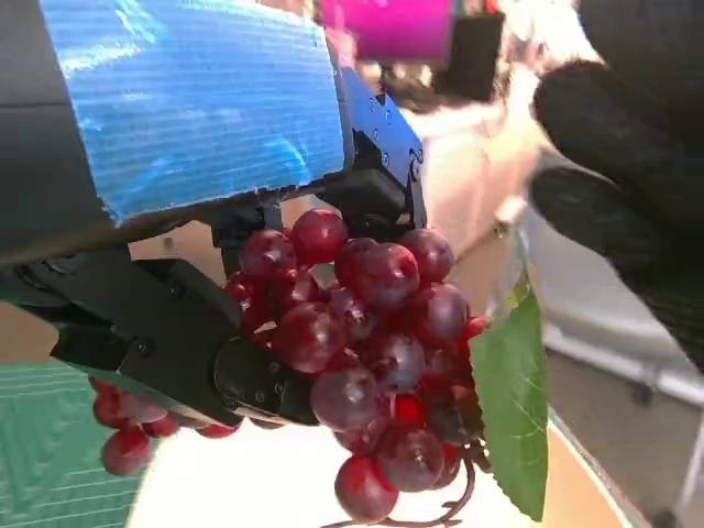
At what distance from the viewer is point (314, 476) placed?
0.278 metres

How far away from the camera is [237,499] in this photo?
0.257 m

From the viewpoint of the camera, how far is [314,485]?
0.892 feet

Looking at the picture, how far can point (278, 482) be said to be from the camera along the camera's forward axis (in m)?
0.270

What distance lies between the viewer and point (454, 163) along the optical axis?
1912 millimetres

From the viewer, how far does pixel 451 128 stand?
1.778 metres

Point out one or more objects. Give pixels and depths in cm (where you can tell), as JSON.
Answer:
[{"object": "plate", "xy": [254, 484], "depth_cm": 26.7}, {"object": "grapes", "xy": [374, 340]}, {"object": "leaf", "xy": [509, 407]}]

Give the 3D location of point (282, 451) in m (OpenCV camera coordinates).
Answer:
(-0.046, 0.125, 0.291)

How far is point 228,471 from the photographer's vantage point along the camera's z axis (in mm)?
273

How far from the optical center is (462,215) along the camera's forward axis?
86.39 inches

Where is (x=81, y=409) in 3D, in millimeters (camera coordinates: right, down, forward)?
(-205, 109, 326)
